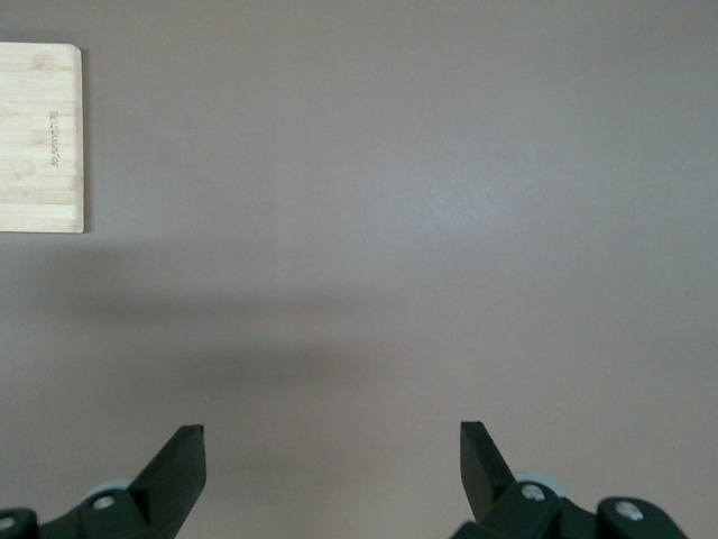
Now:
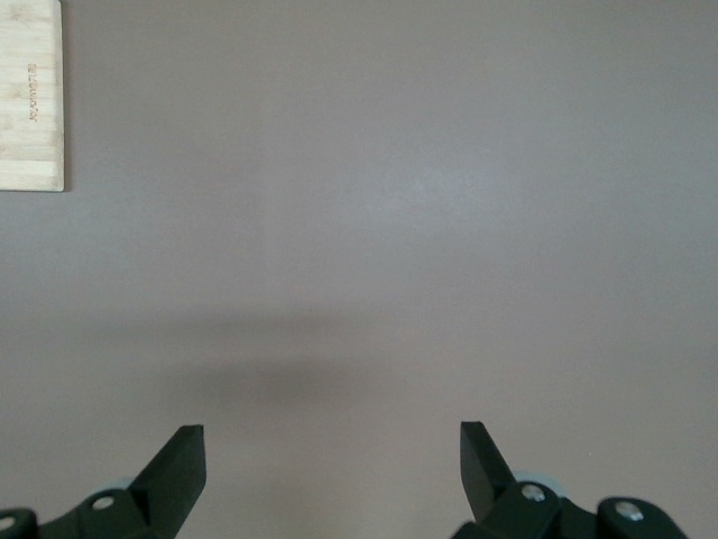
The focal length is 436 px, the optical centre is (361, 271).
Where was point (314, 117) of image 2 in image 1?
[327, 159]
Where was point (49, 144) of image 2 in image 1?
[70, 188]
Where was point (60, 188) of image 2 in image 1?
[80, 230]
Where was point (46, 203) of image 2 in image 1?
[67, 245]
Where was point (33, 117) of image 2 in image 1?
[54, 162]
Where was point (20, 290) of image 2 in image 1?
[43, 328]
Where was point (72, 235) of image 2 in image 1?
[92, 275]
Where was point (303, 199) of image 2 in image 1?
[316, 240]
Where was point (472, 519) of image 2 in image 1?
on the gripper
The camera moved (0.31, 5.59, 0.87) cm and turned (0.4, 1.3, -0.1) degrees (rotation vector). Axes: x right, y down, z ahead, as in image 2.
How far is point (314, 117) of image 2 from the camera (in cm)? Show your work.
Match in image 1: (327, 159)
Lens distortion: small
Corrected for the turn = (327, 159) rotated by (-0.4, -1.3, 0.1) degrees = (317, 162)
Disparity in y = 162 - 117 = 45 px
Pixels from centre = 162 - 271 = -109 px
Depth = (focal length * move down - pixels from centre * move ahead) / disparity = (436 * 5.59 - (-109) * 0.87) / 45 = (2437.24 - (-94.83)) / 45 = 2532.07 / 45 = 56.3 cm
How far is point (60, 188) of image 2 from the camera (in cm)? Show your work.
Match in image 1: (80, 230)
Lens distortion: small
Corrected for the turn = (80, 230) rotated by (-0.4, -1.3, 0.1) degrees = (66, 232)
Disparity in y = 232 - 188 = 44 px
Pixels from centre = 232 - 271 = -39 px
Depth = (focal length * move down - pixels from centre * move ahead) / disparity = (436 * 5.59 - (-39) * 0.87) / 44 = (2437.24 - (-33.93)) / 44 = 2471.17 / 44 = 56.2 cm
